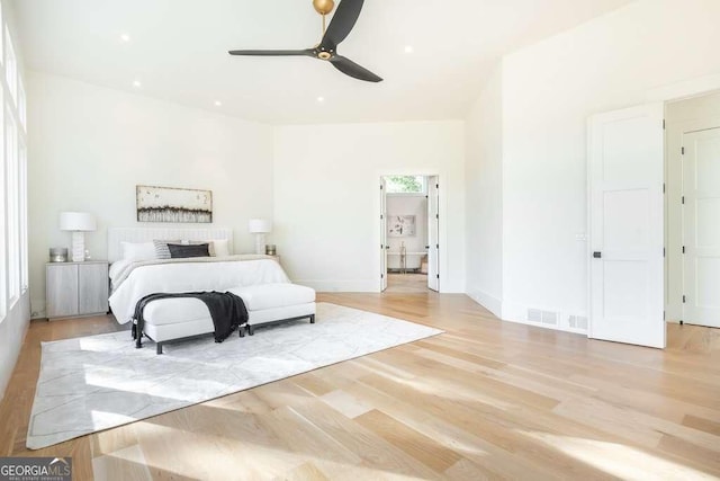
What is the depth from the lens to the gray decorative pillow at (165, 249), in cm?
523.8
